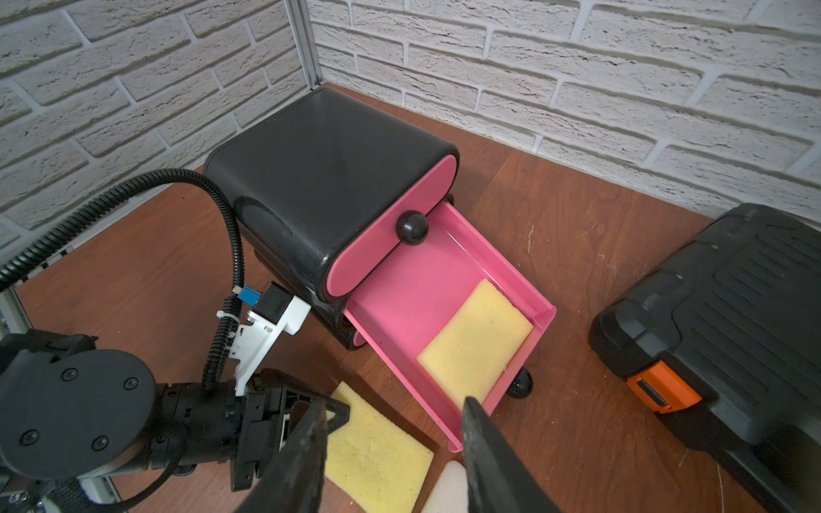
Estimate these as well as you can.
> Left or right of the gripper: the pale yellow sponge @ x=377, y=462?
Left.
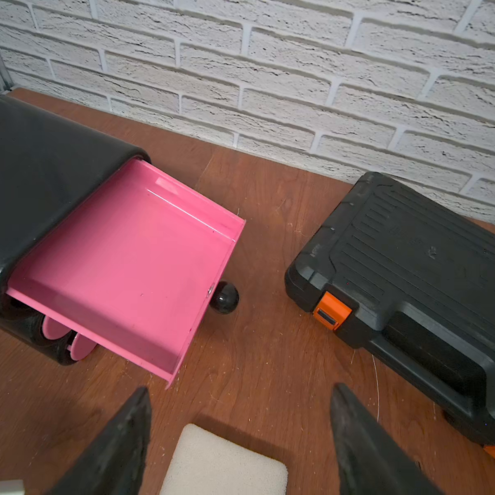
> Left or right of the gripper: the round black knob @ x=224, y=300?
Left.
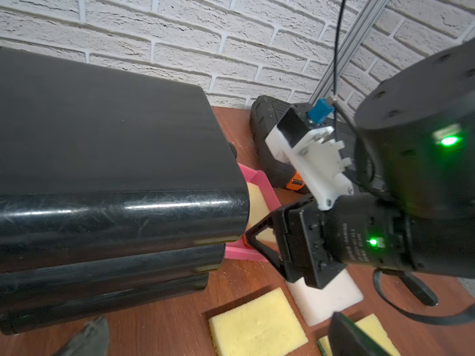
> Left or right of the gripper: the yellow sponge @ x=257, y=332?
Right.
